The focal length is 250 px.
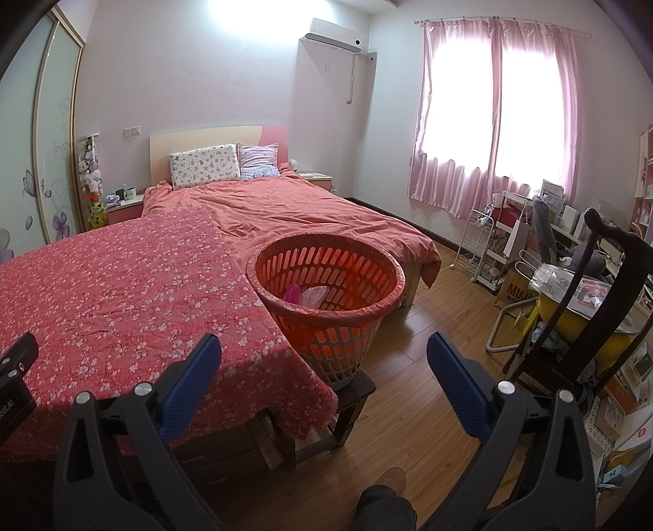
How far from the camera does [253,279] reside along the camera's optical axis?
0.380 m

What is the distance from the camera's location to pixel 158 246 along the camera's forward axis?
42.9cm

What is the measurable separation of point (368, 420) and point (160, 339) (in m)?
0.919

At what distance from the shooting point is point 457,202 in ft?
7.156

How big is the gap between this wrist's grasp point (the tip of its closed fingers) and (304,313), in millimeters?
202

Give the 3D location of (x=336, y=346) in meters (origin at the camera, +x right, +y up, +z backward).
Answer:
(0.017, -0.124, -0.379)

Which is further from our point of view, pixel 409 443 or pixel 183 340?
pixel 409 443

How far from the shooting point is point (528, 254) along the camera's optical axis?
1.336m

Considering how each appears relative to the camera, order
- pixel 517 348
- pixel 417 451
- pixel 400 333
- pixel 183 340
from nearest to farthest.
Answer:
pixel 183 340 → pixel 417 451 → pixel 517 348 → pixel 400 333

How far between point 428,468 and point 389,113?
3.395 m

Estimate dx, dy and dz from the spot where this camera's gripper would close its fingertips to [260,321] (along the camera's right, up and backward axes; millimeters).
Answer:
(-78, -28, -159)

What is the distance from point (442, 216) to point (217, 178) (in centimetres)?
232.2

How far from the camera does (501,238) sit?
169.5 cm

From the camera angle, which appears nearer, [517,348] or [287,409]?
[287,409]

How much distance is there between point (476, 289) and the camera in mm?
1793

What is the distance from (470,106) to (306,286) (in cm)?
248.3

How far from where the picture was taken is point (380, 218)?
1493mm

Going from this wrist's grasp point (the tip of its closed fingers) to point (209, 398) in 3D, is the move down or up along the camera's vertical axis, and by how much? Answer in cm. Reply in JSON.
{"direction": "down", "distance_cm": 10.2}

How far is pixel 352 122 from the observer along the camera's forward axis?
300.1 cm

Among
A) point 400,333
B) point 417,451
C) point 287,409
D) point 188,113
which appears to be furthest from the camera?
point 188,113

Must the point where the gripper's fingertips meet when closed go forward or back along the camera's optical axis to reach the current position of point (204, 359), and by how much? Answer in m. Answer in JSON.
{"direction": "back", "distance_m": 0.043}

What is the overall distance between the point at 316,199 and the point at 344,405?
152.2 cm

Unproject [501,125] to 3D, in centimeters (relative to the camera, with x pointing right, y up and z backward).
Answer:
(159.4, 128.5, -157.7)

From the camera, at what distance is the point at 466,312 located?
1.532m

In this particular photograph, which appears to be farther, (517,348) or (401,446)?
(517,348)

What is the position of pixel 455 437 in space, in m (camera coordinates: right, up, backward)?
(0.548, -0.714, -0.769)

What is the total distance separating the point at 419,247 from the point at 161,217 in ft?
3.845
